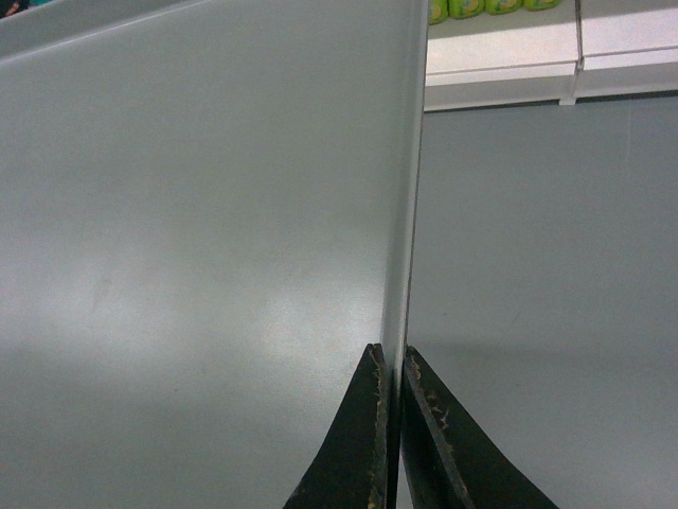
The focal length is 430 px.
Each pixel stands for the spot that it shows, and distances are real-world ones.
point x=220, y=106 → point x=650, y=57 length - 1.173 metres
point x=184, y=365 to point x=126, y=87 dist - 0.139 metres
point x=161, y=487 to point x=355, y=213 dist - 0.091 metres
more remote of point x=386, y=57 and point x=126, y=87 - Point x=126, y=87
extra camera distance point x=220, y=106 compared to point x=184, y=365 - 0.039 metres
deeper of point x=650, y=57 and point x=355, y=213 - Point x=650, y=57
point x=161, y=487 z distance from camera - 0.113 metres
